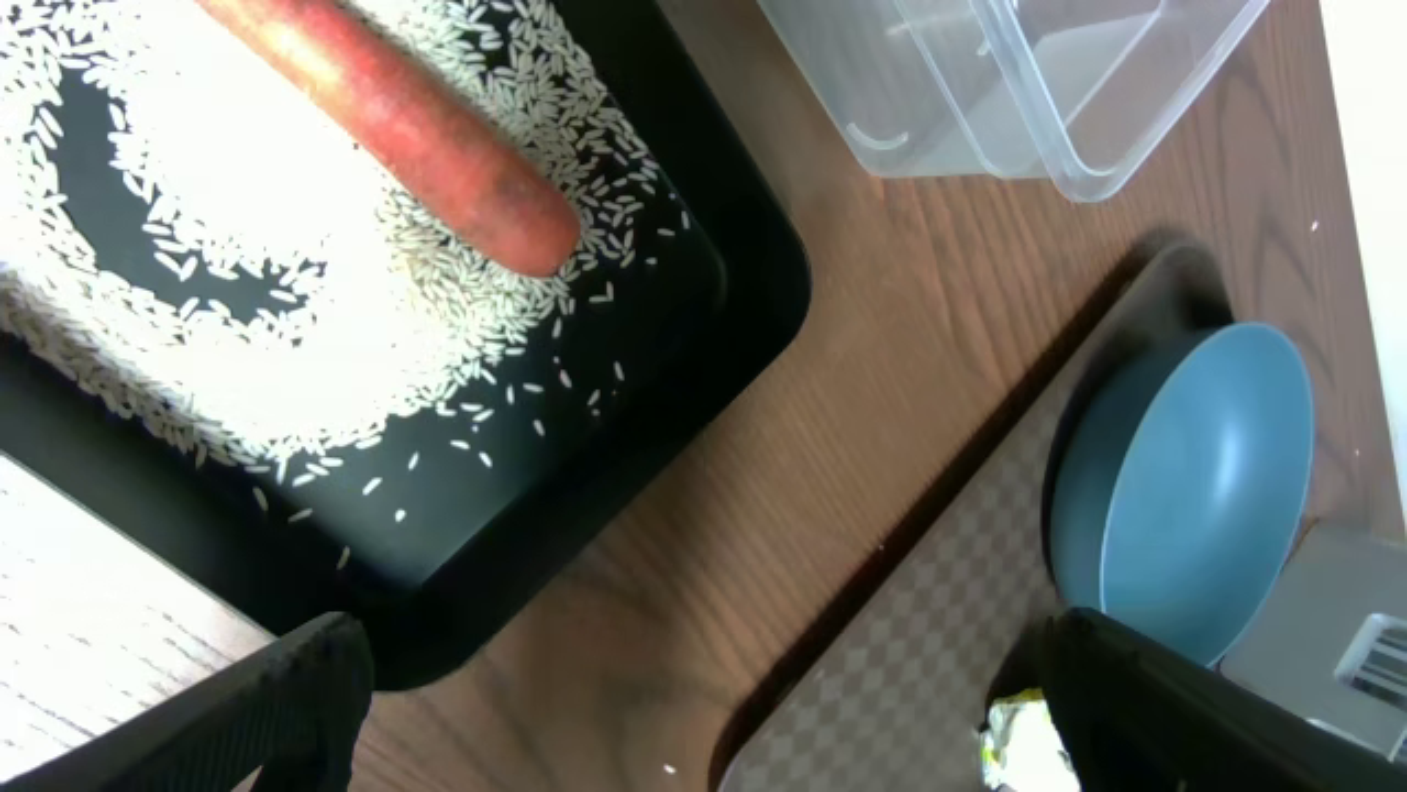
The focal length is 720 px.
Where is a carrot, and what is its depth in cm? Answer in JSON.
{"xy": [374, 89], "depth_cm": 18.0}
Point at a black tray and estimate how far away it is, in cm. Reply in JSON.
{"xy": [442, 575], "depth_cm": 23.2}
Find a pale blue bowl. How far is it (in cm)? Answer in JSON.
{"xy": [1183, 469], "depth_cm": 42.9}
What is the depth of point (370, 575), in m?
0.224
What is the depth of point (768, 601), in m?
0.307
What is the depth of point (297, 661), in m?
0.079
